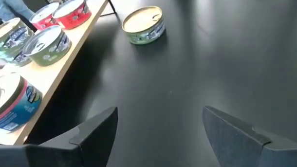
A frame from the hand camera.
Q1. In this image, which is closer: the spot at (232, 92) or the gold tin @ (143, 24)? Reply in plain English.
A1. Should be the spot at (232, 92).

Q2. Tell me whether the spot at (109, 88) is closer to the camera than the spot at (3, 124). (yes/no)
A2. No.

Q3. What's the depth of the spot at (250, 94) in this frame? Give it in cm. Reply in plain English.
A3. About 19.4 cm.

Q4. How far off is the spot at (144, 29) from whoever took this picture? Give it in cm. Reply in plain English.
A4. Roughly 29.1 cm.

Q5. Which of the spot at (276, 131) and the spot at (177, 8) is at the greater distance from the camera? Reply in plain English.
A5. The spot at (177, 8) is the farther one.

Q6. Measure how far the gold tin @ (143, 24) and the spot at (144, 29) are from each other. Give it in cm. Reply in plain English.
A6. Somewhere around 2.3 cm.

